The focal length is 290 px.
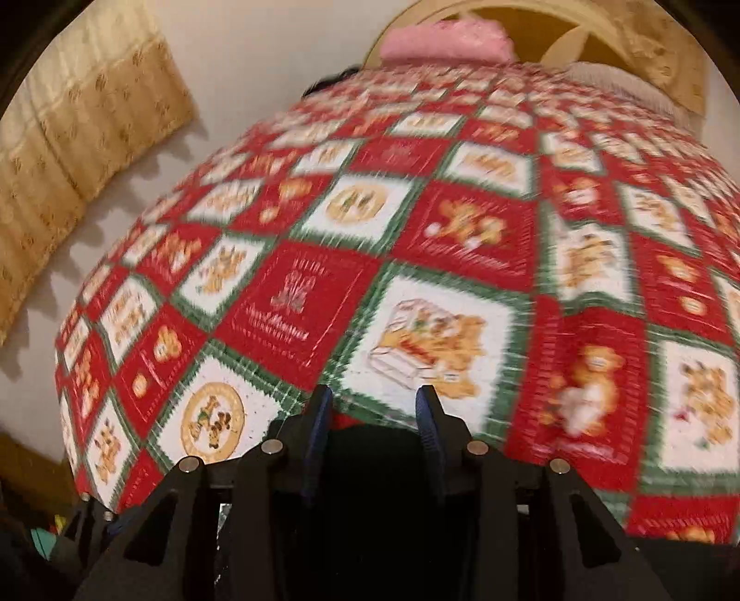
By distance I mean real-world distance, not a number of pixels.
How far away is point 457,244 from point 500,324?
57 millimetres

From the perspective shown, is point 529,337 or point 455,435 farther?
point 529,337

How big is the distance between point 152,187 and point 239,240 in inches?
51.79

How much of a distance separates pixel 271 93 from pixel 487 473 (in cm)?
201.4

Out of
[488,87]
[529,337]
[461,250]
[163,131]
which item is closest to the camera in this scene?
[529,337]

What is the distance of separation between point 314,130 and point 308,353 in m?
0.392

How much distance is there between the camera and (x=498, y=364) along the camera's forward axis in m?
0.111

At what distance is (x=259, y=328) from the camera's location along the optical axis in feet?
0.501

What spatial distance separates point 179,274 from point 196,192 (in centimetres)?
22.4

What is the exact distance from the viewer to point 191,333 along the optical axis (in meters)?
0.163

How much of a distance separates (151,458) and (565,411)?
21.3cm

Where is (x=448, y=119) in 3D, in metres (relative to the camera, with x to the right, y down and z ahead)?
(0.105, -0.258, 0.294)

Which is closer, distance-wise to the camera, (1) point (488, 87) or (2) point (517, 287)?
(2) point (517, 287)

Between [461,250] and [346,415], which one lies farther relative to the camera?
[461,250]

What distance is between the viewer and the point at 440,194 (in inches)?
7.34

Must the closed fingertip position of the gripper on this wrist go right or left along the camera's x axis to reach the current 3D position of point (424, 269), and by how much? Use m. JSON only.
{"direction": "right", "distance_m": 0.029}

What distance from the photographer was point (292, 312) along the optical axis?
0.154 m

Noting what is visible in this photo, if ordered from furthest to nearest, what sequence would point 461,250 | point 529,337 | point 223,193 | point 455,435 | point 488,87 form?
point 488,87 → point 223,193 → point 461,250 → point 529,337 → point 455,435

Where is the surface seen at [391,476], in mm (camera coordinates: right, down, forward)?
(9, 61, 95)

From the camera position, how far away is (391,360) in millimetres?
125

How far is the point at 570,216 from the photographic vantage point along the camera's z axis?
15.1 centimetres

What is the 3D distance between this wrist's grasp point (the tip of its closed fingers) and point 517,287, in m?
0.091

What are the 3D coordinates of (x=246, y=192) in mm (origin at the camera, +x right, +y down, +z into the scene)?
(-136, -138, 272)

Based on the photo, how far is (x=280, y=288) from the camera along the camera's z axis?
0.167 meters

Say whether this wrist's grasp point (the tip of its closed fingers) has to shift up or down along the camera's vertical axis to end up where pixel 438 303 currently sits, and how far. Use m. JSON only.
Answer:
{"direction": "up", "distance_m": 0.043}

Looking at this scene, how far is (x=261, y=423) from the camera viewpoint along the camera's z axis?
0.392 feet

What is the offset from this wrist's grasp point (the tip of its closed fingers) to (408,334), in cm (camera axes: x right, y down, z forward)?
(1.7, -2.8, 0.1)
